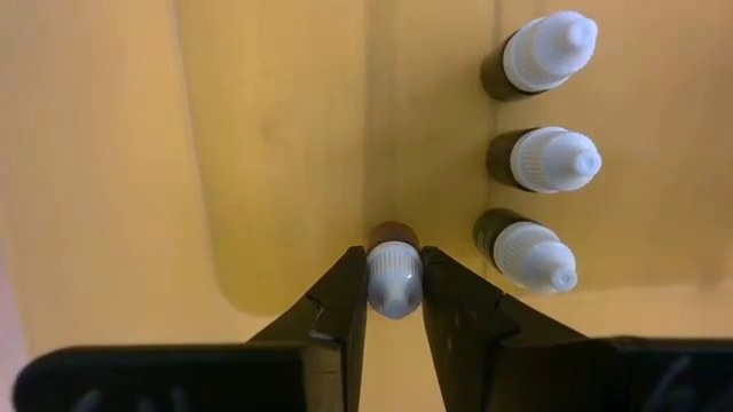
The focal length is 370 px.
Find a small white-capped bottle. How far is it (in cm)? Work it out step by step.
Pixel: (518, 244)
Edges: (512, 280), (540, 225)
Size in pixels = sqrt((540 - 512)^2 + (280 - 225)^2) = 62 px
Actual size: about 1.7 cm
Depth = focal length * actual size / size in pixels = 370 * 1.7 / 62 = 10.1 cm
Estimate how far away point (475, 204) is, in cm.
13.6
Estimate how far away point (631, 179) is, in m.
0.13
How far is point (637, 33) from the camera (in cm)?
12.6
